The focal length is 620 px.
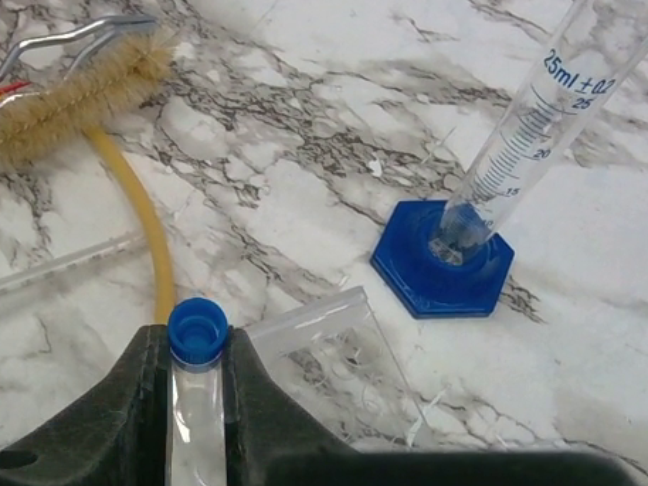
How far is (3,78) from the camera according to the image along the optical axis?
0.263 meters

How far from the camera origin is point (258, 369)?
0.370 feet

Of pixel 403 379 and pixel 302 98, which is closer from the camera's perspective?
pixel 403 379

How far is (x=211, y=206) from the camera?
0.854ft

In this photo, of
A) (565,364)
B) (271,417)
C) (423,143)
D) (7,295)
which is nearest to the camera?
(271,417)

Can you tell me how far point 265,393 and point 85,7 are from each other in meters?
0.273

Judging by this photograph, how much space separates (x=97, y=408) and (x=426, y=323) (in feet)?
0.586

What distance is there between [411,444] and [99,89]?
0.620ft

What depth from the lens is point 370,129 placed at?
11.42 inches

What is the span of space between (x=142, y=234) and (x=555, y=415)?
0.172 metres

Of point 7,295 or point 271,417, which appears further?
point 7,295

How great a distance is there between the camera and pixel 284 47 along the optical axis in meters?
0.306

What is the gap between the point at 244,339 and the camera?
13.0 centimetres

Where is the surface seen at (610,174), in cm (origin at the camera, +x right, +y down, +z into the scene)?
(12.5, -3.0, 29.7)

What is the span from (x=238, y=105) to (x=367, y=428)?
0.507ft

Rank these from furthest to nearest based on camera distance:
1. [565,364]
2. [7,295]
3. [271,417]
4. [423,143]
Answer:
[423,143], [565,364], [7,295], [271,417]

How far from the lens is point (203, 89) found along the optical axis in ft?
0.943

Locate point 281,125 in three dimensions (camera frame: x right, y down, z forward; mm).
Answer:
(-20, -54, 284)

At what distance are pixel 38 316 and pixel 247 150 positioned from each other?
0.115 m

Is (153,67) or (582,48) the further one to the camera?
(153,67)

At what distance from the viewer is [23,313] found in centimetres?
22.6

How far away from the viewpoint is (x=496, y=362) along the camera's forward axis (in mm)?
248

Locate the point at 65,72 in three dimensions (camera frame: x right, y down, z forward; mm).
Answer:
(-120, -80, 273)
